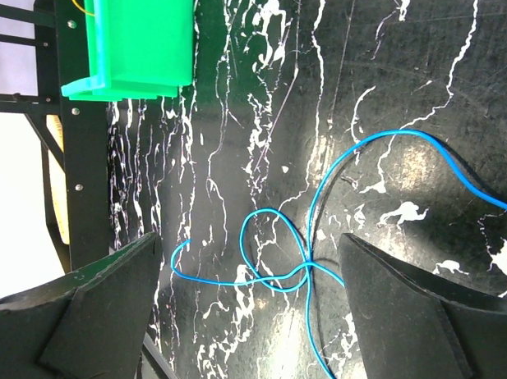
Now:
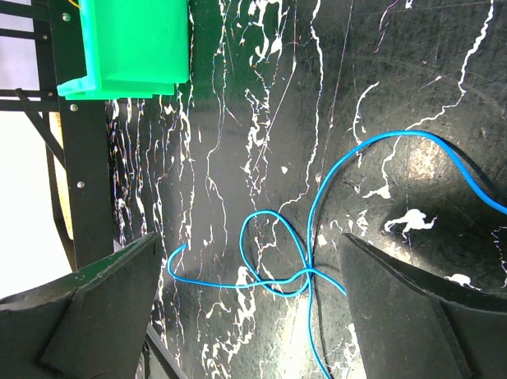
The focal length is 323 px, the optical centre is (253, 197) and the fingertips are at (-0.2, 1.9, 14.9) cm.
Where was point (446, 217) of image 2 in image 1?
[437, 208]
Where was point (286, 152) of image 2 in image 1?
[287, 153]
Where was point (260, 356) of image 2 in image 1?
[258, 353]
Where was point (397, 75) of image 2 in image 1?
[392, 80]
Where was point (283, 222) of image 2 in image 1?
[284, 219]
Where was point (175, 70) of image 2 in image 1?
[180, 72]
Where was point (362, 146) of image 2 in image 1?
[360, 145]
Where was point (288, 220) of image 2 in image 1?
[288, 217]
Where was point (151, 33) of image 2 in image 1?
[158, 38]
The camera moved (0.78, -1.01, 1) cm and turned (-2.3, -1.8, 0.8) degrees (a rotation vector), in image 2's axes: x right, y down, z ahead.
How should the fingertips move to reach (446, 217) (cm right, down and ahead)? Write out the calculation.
In image 1: (437, 208)
Lens distortion: small
Without the rotation = (437, 208) rotated by (2.3, 1.8, -0.8) degrees = (451, 192)
Shift in y = 192 - 217 = -25 px
Pixels from centre = 192 - 197 = -5 px
Depth = (focal length × move down - pixels from centre × move ahead) / shift = (323 × (-1.01) - (-5) × 1) / (-25) = (-326.23 - (-5)) / (-25) = -321.23 / (-25) = 12.8 cm
Right of the camera ≈ 7.8 cm
Down from the camera ≈ 0.8 cm
Offset = (right, down, depth) - fingertips = (7.8, 0.8, 12.8) - (-0.2, 1.9, 14.9) = (8.0, -1.1, -2.1) cm
If I closed now, would that point be between the fingertips? no
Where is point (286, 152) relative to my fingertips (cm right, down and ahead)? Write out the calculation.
In image 1: (287, 153)
Lens distortion: small
Without the rotation = (287, 153) rotated by (2.3, 1.8, -0.8) degrees = (297, 139)
Shift in y = 139 - 152 = -13 px
Pixels from centre = 139 - 197 = -58 px
Depth = (focal length × move down - pixels from centre × move ahead) / shift = (323 × (-1.01) - (-58) × 1) / (-13) = (-326.23 - (-58)) / (-13) = -268.23 / (-13) = 20.6 cm
Right of the camera = (x - centre x) × depth / focal length = (286 - 253) × 20.6 / 323 = 2.1 cm
Down from the camera = (y - centre y) × depth / focal length = (152 - 197) × 20.6 / 323 = -2.9 cm
Offset = (right, down, depth) - fingertips = (2.1, -2.9, 20.6) - (-0.2, 1.9, 14.9) = (2.3, -4.8, 5.7) cm
If I closed now, would that point be between the fingertips? no
